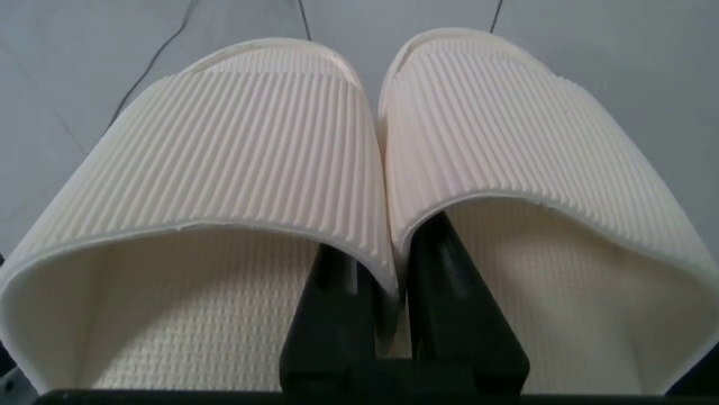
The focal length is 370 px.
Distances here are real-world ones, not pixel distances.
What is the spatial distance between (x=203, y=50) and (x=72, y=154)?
17.04 inches

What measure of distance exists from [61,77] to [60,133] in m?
0.183

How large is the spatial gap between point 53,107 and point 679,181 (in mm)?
1318

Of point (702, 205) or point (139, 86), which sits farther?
point (139, 86)

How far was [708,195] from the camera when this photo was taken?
1.047 ft

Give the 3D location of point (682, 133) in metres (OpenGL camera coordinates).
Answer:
(0.306, 0.065, -0.341)

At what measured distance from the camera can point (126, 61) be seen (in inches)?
39.63

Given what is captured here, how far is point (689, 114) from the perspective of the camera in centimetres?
34.8

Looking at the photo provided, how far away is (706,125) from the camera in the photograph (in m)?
0.342

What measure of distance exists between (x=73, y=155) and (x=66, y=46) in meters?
0.374

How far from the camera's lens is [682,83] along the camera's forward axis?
36.2cm

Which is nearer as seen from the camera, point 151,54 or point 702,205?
point 702,205

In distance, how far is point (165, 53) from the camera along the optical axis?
0.998 m

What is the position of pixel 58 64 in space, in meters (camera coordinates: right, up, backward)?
(-0.854, 0.391, -1.033)

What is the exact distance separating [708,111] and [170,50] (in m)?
1.125

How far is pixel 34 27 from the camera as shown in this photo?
109.7cm

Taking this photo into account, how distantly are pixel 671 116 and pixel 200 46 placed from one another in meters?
1.032

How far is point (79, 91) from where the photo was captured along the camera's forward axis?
99.1 centimetres

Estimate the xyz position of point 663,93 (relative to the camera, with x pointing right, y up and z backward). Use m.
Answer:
(0.305, 0.108, -0.361)

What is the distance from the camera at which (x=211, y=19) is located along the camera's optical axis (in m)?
1.023
